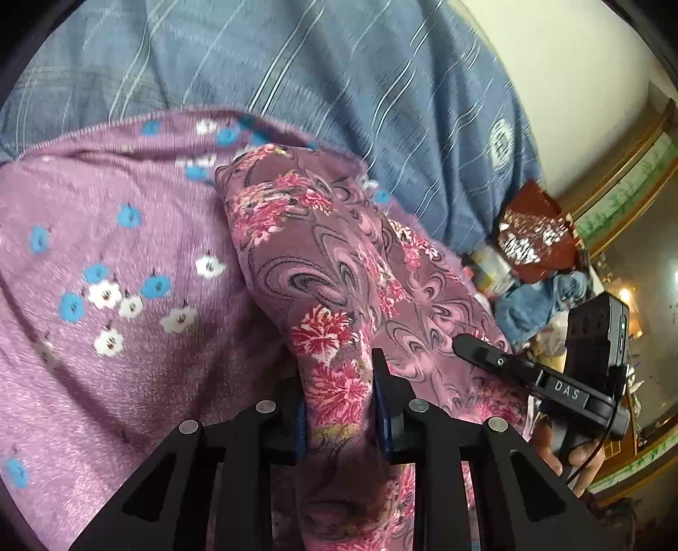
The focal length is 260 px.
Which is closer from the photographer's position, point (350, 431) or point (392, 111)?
point (350, 431)

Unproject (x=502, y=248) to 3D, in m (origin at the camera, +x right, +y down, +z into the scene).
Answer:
(0.427, -0.111, 0.599)

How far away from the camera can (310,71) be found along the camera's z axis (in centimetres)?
19.6

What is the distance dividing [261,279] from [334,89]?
243 millimetres

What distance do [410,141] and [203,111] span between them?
261mm

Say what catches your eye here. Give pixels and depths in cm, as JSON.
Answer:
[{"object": "dark red printed cloth", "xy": [536, 231], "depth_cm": 55.8}, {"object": "crumpled blue cloth", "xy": [538, 303], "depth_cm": 59.2}, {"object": "round emblem", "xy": [501, 145], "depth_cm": 42.3}]

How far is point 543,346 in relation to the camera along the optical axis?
58.8 centimetres

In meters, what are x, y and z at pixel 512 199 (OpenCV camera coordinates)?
(0.446, -0.239, 0.553)

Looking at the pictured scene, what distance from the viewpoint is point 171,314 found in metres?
0.116

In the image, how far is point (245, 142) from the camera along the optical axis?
205mm

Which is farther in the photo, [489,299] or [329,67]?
[489,299]

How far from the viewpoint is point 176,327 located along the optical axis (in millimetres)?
114

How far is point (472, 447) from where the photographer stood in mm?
62

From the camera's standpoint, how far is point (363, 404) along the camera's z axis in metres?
0.084

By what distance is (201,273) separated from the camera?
0.141m

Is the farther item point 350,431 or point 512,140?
point 512,140

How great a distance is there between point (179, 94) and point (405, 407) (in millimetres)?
270

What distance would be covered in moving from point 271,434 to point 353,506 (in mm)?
45
